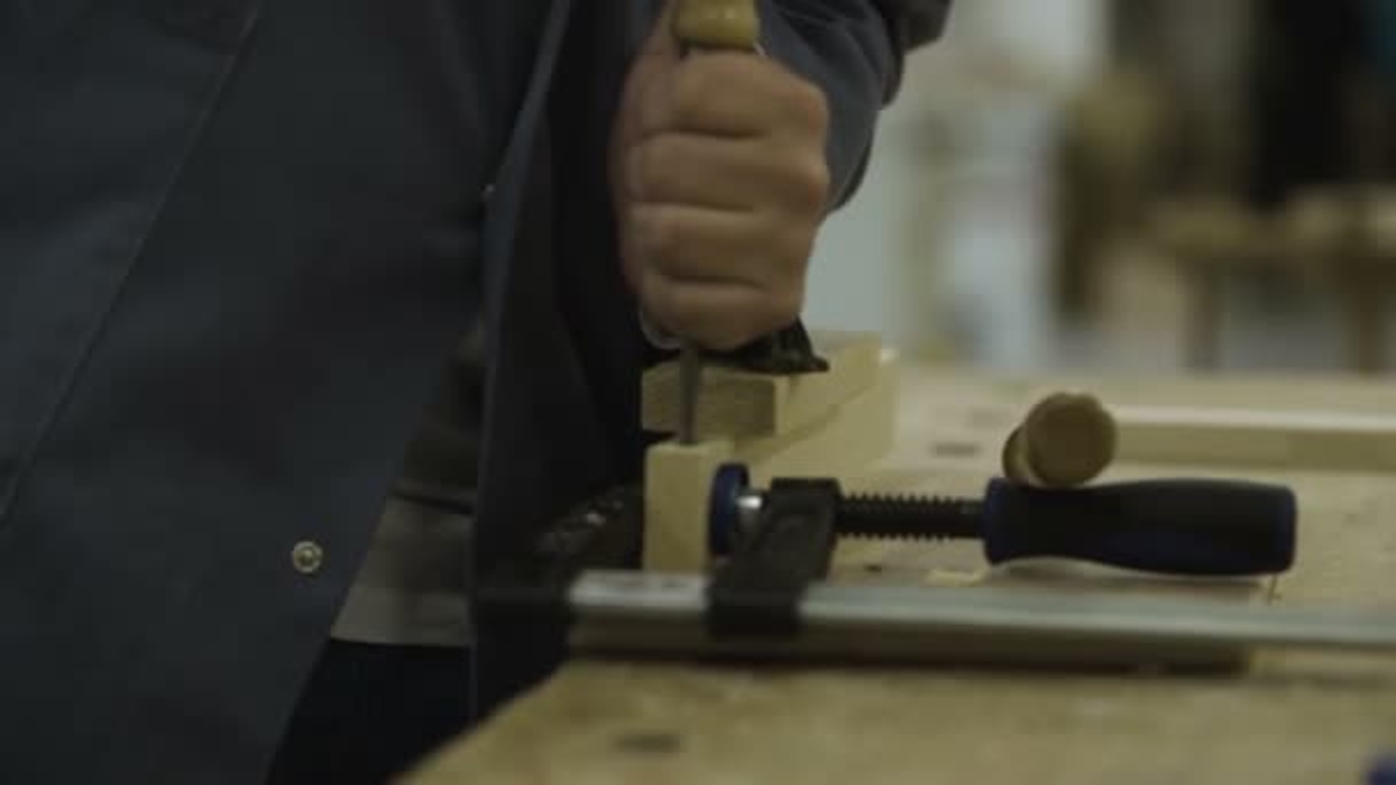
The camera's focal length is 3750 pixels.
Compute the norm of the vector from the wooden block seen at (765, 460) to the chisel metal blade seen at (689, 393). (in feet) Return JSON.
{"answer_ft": 0.2}
